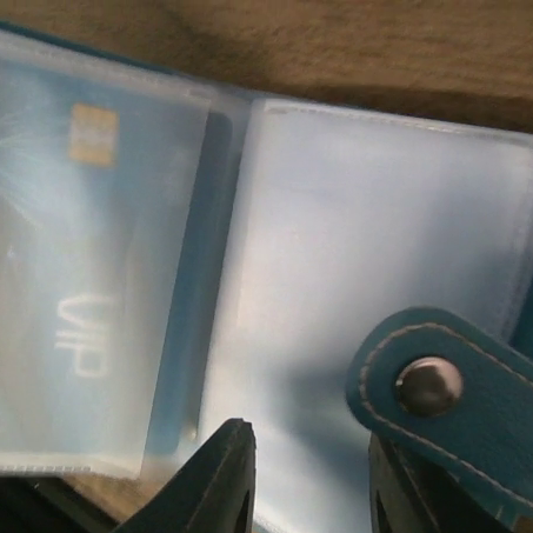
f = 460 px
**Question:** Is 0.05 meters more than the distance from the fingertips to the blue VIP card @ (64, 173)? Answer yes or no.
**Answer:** no

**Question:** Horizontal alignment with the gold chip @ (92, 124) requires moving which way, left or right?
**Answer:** left

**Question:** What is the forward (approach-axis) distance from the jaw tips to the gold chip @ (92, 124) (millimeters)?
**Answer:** 23 millimeters

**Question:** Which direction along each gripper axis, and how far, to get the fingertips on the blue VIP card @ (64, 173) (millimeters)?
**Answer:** left by 50 millimeters, up by 53 millimeters and forward by 19 millimeters

